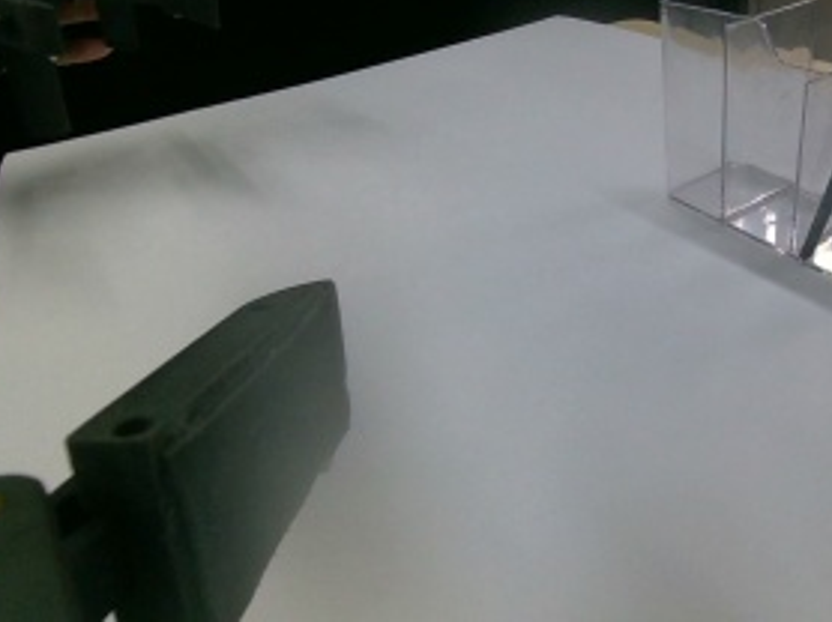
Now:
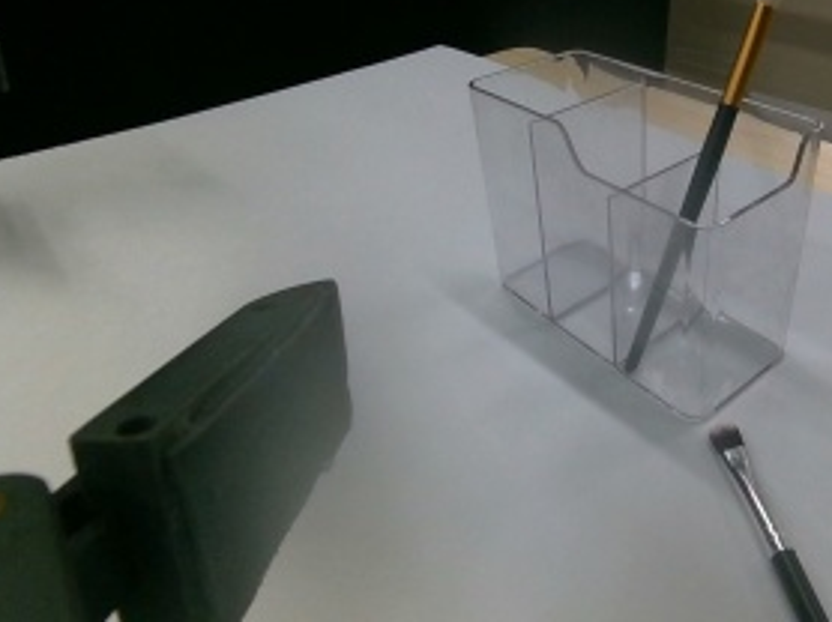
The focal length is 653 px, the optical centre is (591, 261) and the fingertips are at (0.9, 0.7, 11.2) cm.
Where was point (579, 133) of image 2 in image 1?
[774, 32]
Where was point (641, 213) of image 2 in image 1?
out of view
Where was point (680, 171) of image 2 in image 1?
out of view
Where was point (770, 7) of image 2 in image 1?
out of view
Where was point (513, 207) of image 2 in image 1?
[694, 116]
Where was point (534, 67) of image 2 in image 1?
out of view
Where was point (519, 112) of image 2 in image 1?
[714, 18]
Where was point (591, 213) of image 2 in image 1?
[783, 105]
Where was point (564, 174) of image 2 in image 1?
[759, 70]
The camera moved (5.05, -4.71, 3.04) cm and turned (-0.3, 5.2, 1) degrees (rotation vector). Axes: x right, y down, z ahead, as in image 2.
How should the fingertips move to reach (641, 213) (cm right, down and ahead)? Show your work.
In image 1: out of view, so can't triangulate
Depth by eye: about 20.5 cm
Right of the camera = (x - centre x) * depth / focal length = (641 - 591) * 20.5 / 653 = 1.6 cm
Down from the camera = (y - centre y) * depth / focal length = (213 - 261) * 20.5 / 653 = -1.5 cm
From the fingertips = (right, down, depth) - fingertips = (1.6, -1.5, 20.5) - (0.9, 0.7, 11.2) = (0.7, -2.2, 9.3) cm
Between the fingers? no
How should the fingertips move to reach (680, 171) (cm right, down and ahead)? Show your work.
In image 1: out of view, so can't triangulate
Depth by eye: about 23.5 cm
Right of the camera = (x - centre x) * depth / focal length = (680 - 591) * 23.5 / 653 = 3.2 cm
Down from the camera = (y - centre y) * depth / focal length = (171 - 261) * 23.5 / 653 = -3.2 cm
From the fingertips = (right, down, depth) - fingertips = (3.2, -3.2, 23.5) - (0.9, 0.7, 11.2) = (2.3, -3.9, 12.3) cm
Between the fingers? no
